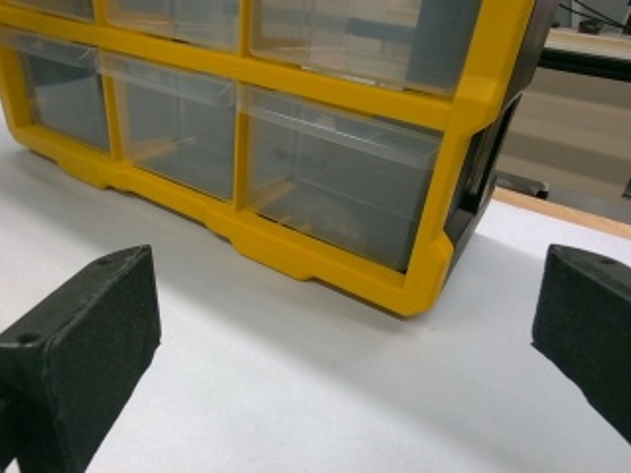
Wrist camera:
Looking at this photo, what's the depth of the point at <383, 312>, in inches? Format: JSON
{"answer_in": 9.6}
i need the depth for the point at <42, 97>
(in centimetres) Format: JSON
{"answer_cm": 35.5}
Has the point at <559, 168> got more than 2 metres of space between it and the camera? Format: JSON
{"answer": false}
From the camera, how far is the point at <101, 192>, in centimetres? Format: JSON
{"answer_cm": 33.3}
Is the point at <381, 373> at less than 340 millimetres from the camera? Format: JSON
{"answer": true}
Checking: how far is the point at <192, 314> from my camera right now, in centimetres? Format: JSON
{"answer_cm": 22.6}
